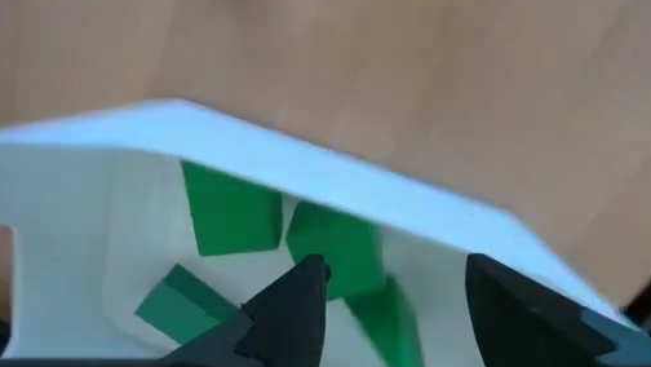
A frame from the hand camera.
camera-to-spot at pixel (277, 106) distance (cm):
16.3
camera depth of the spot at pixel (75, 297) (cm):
19.7
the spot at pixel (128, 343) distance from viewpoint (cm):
20.7
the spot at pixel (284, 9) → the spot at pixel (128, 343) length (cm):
17.1
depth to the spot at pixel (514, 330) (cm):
7.0
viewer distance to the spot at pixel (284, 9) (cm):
15.0
